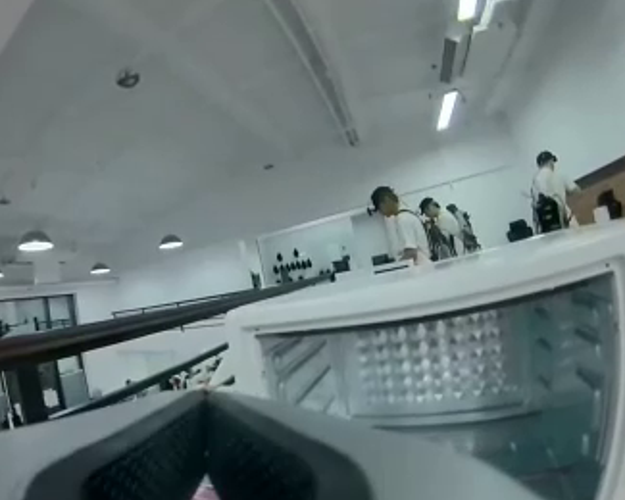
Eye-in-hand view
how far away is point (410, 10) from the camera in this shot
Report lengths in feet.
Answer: 9.0 feet
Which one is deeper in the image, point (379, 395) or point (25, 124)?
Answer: point (25, 124)
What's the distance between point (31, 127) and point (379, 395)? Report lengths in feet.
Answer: 14.4 feet
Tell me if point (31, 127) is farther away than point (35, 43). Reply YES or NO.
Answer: YES
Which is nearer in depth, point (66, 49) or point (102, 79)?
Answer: point (66, 49)
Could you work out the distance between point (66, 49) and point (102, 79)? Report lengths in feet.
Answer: 1.9 feet
